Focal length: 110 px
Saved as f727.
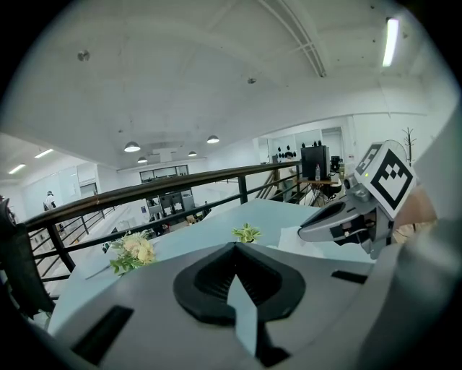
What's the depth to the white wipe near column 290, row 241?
17 cm
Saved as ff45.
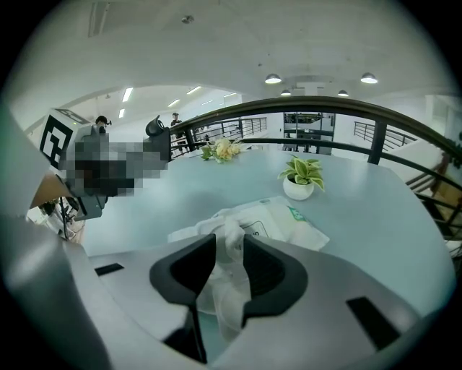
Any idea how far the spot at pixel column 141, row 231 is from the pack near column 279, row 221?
27 cm
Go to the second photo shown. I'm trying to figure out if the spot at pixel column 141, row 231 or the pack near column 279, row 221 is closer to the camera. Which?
the pack near column 279, row 221
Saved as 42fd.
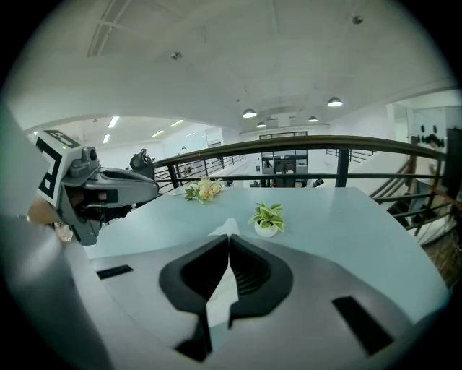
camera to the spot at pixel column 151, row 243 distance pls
26 cm
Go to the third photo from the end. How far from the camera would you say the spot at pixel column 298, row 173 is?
174 cm
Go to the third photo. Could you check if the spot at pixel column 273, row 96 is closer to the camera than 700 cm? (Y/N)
Y
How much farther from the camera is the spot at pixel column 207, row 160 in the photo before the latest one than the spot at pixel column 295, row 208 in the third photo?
17 cm
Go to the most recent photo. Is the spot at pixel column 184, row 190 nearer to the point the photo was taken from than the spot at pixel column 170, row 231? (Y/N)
N
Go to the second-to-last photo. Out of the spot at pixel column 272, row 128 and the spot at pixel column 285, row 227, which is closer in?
the spot at pixel column 285, row 227
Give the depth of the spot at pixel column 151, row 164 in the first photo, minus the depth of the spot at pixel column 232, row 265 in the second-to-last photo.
505 cm
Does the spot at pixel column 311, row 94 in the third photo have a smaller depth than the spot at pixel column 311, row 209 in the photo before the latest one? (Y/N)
N
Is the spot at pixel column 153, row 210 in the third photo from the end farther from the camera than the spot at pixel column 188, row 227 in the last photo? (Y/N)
Y
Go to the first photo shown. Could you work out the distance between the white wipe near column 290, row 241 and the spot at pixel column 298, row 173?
192 cm
